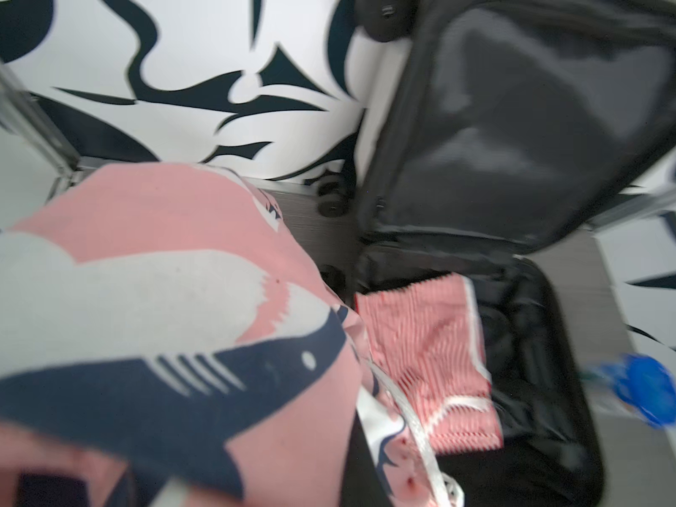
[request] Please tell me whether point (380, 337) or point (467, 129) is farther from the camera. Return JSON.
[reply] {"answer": "point (380, 337)"}
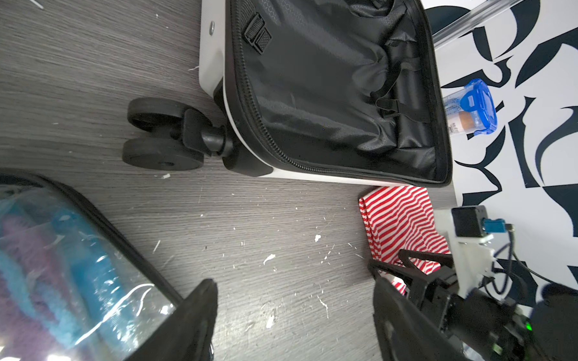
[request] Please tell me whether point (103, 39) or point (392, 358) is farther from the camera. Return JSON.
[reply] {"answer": "point (103, 39)"}
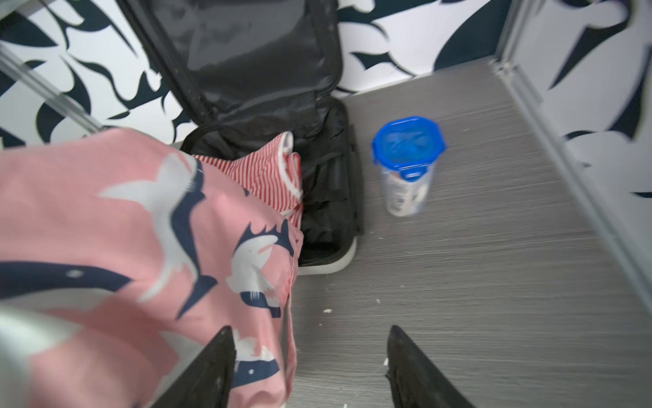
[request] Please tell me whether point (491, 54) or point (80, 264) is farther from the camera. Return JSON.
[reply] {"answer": "point (491, 54)"}
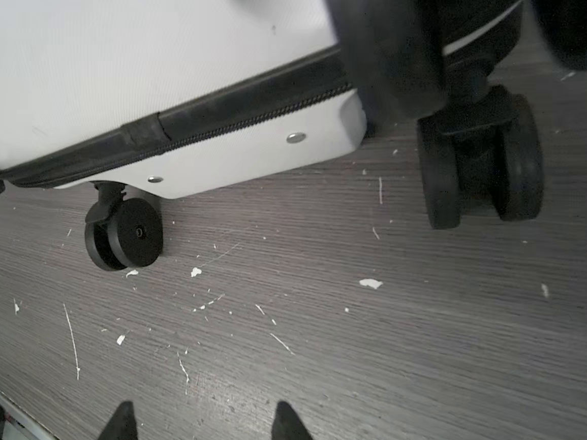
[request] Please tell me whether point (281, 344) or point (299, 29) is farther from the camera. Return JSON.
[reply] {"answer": "point (281, 344)"}
